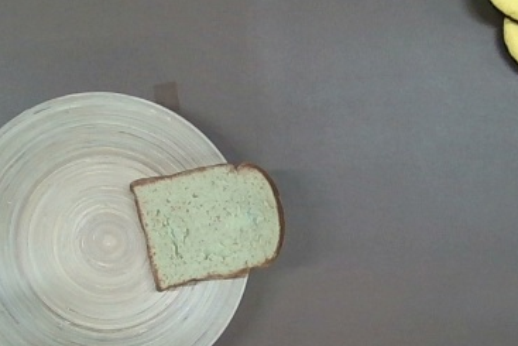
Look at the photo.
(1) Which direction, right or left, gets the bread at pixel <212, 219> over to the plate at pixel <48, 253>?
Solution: left
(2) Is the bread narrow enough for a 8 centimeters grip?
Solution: no
